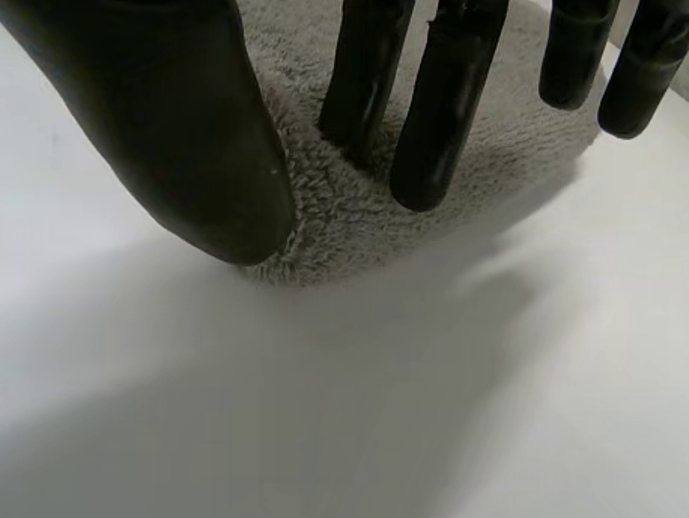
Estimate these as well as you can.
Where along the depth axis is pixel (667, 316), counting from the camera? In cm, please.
28.0 cm
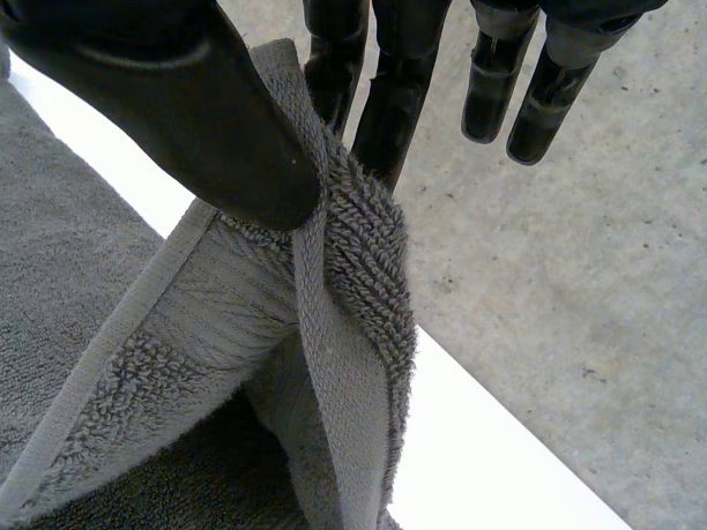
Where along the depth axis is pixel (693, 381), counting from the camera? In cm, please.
51.0 cm
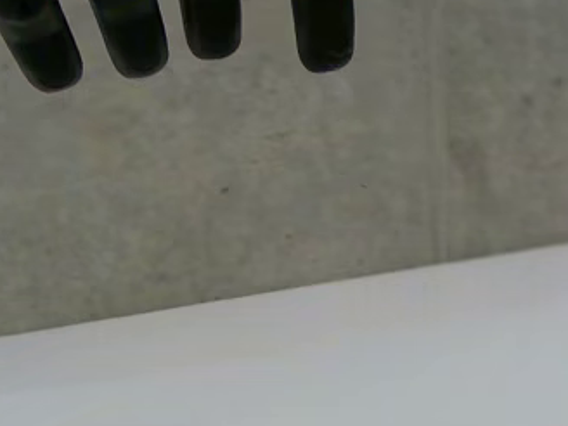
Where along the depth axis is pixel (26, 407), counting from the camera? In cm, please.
39.5 cm
